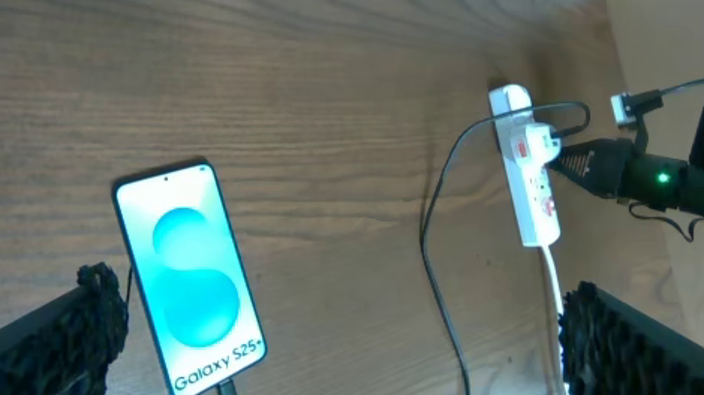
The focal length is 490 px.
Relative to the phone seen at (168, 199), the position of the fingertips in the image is lower.
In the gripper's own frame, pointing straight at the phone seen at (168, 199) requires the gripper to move down.
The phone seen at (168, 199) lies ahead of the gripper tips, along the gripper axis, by 23 centimeters.
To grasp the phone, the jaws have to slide left.
